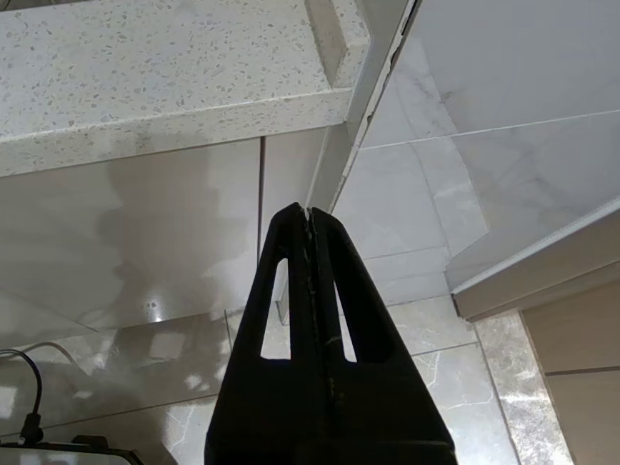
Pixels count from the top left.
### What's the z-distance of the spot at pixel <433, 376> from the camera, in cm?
~110.1 centimeters

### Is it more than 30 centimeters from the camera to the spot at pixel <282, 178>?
yes

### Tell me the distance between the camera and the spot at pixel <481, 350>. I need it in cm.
~112.6 centimeters

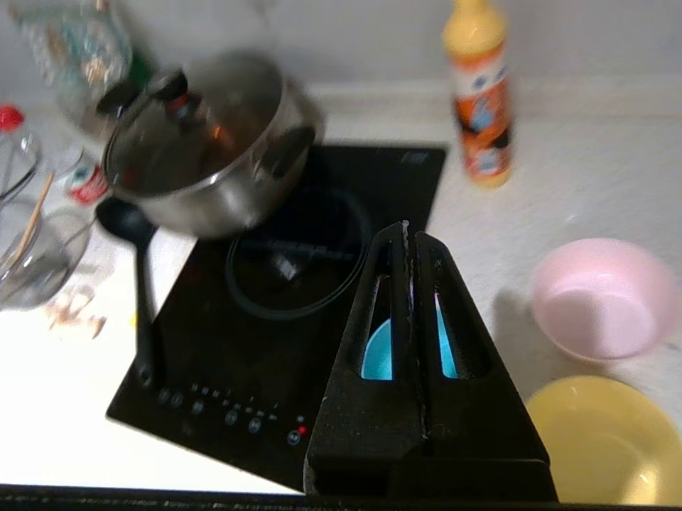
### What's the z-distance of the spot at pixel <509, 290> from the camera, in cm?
~44.1 centimeters

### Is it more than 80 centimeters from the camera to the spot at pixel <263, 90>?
no

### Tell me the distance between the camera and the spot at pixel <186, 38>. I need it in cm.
~70.0 centimeters

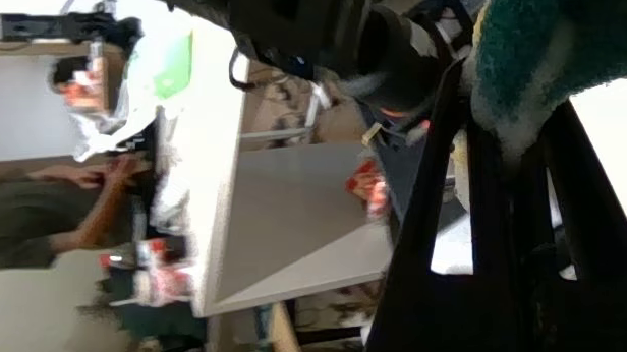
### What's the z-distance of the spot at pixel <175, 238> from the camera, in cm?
~177.9 centimeters

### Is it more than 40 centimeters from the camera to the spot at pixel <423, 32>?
yes

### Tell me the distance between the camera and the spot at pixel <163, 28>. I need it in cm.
~157.6 centimeters

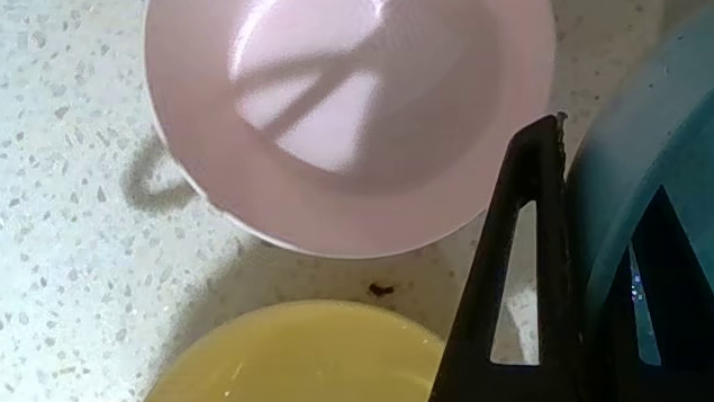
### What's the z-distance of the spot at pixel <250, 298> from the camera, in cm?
~26.3 centimeters

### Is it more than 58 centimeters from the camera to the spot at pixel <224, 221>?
no

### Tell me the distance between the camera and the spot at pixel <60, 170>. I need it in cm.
~25.9 centimeters

